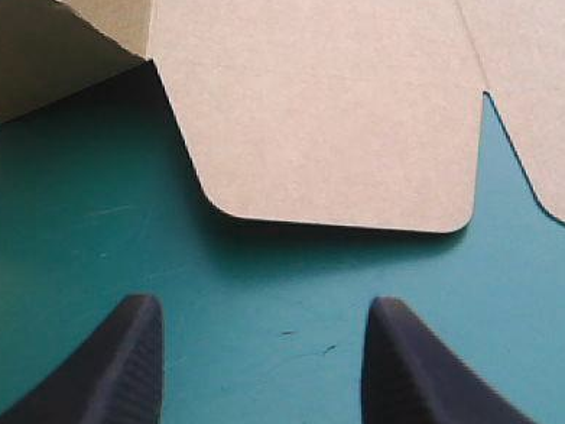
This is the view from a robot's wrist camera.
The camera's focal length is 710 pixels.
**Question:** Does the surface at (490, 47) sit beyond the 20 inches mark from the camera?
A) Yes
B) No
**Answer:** B) No

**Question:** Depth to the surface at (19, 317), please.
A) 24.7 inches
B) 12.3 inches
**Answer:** B) 12.3 inches

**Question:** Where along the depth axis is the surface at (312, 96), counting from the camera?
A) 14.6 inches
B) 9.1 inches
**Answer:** A) 14.6 inches

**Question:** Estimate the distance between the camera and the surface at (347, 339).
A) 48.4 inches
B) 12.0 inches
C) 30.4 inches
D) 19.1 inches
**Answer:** B) 12.0 inches

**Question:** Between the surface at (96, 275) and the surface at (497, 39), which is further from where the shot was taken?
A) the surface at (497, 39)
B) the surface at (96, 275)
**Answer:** A) the surface at (497, 39)

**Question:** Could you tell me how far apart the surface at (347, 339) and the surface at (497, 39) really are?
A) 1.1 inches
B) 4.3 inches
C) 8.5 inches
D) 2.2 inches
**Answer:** C) 8.5 inches

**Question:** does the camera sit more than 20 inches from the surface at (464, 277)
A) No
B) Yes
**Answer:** A) No

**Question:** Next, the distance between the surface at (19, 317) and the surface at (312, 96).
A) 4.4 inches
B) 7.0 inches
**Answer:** B) 7.0 inches

